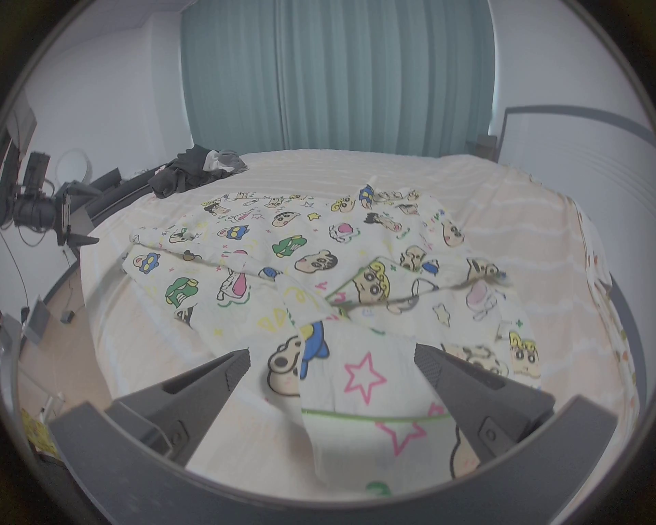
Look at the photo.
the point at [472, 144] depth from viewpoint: 909 mm
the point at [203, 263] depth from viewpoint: 206 mm
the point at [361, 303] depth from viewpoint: 151 mm
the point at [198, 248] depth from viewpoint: 203 mm
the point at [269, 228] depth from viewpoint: 274 mm
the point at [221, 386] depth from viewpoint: 60 mm
